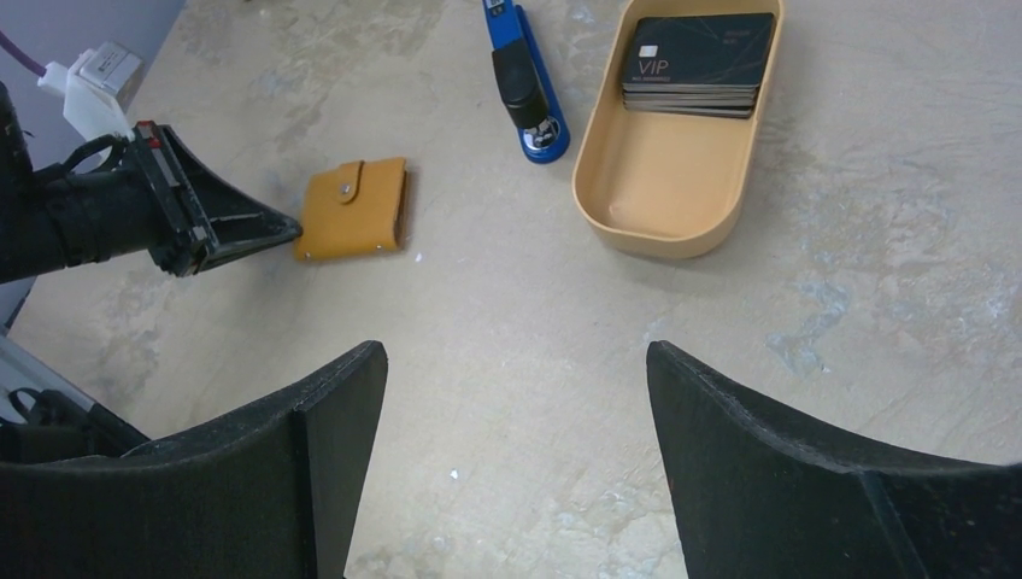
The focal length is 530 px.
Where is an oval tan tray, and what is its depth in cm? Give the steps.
Location: (662, 168)
Endpoints: (598, 99), (754, 138)
Size in the image = sqrt((754 - 598)^2 + (138 - 99)^2) = 161 px
Physical size: about 10.5 cm
Distance from the camera = focal length * physical size / size in the image = 530 * 10.5 / 161 = 34.6 cm
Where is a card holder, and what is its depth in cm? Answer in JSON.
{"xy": [352, 211], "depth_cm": 42.5}
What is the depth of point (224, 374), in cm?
45.0
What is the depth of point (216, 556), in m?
0.068
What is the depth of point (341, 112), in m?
0.485
